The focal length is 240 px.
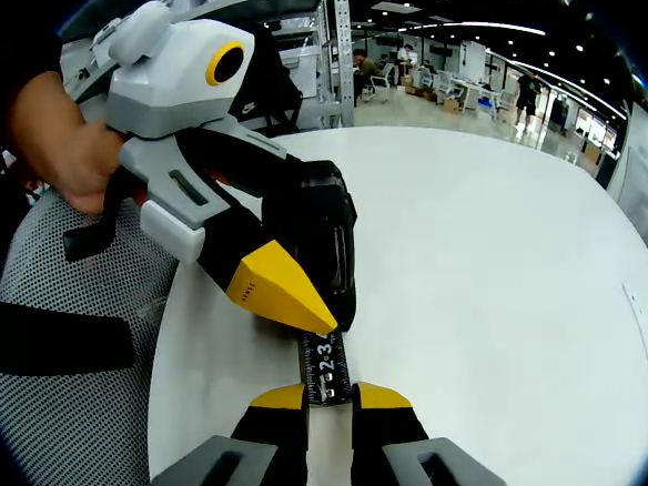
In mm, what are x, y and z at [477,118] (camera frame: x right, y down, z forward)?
(2637, -2289, 3051)

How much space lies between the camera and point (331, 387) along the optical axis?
0.332ft

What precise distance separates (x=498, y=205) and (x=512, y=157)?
250mm

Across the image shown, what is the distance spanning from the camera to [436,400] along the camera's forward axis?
0.104 m

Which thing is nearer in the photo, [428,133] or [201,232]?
[201,232]

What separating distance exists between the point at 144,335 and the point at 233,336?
0.107m

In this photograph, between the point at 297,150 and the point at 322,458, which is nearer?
the point at 322,458

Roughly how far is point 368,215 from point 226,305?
0.502 feet

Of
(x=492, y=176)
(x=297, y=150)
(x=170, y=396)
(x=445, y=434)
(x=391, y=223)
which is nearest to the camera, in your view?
(x=445, y=434)

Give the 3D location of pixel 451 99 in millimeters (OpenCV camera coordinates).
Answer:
(2113, -2536, 3041)

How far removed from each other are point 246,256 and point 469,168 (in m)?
0.341

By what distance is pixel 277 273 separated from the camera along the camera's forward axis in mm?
106

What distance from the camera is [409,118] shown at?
2.778m

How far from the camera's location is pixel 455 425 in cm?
8.9

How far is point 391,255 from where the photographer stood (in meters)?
0.185

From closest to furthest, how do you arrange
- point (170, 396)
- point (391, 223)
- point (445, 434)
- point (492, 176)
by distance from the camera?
point (445, 434) → point (170, 396) → point (391, 223) → point (492, 176)

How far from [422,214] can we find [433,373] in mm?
151

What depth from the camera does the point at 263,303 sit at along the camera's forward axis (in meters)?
0.107

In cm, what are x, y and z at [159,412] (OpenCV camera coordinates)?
(-12.1, 11.6, 10.4)

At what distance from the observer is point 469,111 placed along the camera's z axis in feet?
10.599

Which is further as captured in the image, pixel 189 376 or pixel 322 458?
pixel 189 376

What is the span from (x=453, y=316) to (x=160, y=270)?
10.84 inches

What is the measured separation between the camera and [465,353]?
0.395 feet
